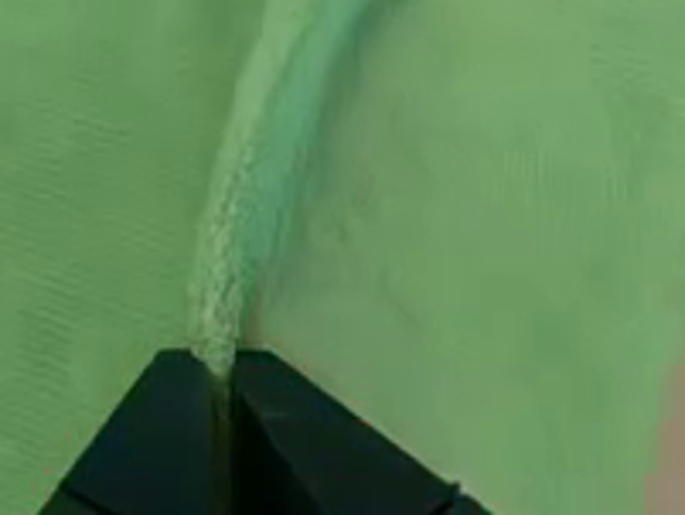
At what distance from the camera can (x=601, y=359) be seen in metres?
0.202

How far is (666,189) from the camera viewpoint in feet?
0.699

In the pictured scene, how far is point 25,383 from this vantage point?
199 mm

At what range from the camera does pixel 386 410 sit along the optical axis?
184 mm

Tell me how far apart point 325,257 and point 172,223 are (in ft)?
0.125

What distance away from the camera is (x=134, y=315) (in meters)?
0.205

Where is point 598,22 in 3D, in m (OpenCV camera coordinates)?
(0.046, -0.044, 0.217)

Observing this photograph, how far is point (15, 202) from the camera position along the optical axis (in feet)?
0.689

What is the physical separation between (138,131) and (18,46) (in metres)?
0.033

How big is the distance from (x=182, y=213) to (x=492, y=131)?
0.192 feet

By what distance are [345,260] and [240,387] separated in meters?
0.095

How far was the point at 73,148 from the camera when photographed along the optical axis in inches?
8.45

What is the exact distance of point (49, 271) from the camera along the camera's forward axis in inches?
8.11

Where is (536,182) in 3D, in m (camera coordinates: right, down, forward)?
(0.033, -0.013, 0.206)

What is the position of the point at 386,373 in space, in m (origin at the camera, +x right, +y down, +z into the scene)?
(0.006, 0.019, 0.187)

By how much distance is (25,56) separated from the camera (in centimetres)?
22.1
